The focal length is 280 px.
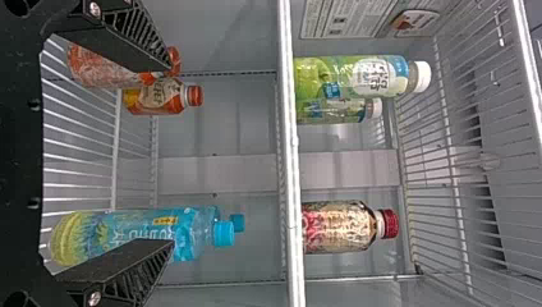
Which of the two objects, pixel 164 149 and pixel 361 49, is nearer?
pixel 361 49

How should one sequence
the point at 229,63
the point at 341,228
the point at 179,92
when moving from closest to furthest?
the point at 341,228
the point at 179,92
the point at 229,63

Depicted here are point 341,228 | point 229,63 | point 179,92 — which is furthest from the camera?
point 229,63

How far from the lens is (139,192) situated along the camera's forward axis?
0.593m

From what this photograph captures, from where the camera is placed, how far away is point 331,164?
63.4 cm

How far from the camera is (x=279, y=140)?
621mm

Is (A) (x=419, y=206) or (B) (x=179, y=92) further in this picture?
(A) (x=419, y=206)

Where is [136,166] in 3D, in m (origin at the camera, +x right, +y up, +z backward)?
(-0.308, -0.033, -0.612)

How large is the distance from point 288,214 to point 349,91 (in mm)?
166

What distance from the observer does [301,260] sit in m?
0.279

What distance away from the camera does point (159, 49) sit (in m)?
0.153

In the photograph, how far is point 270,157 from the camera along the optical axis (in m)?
0.636

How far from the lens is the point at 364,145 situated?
2.166 feet

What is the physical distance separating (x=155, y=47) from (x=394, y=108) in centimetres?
62.4

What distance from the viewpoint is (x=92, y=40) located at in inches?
4.90

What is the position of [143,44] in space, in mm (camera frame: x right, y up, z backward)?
(-67, 55, -140)

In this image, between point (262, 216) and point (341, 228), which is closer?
point (341, 228)

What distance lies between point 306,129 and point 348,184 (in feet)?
0.526

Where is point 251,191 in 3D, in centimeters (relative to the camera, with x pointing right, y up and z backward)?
(-5.4, -8.8, -62.5)

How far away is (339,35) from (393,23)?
0.091 metres

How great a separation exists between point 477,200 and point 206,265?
62.7cm

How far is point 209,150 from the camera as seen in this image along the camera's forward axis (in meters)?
0.651

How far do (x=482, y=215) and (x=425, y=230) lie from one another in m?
0.181
